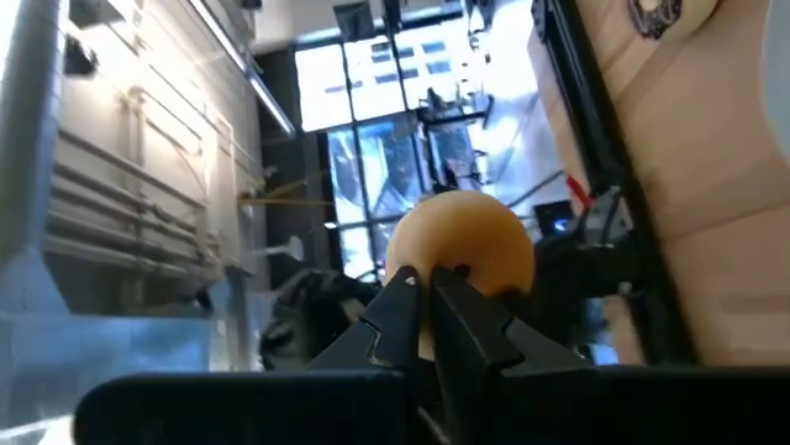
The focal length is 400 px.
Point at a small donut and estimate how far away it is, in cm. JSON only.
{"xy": [664, 19], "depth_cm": 30.2}
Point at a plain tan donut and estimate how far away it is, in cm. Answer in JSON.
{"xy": [459, 229], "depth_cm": 11.0}
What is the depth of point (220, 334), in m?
3.00
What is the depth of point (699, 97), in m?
0.32
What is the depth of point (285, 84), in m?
4.93
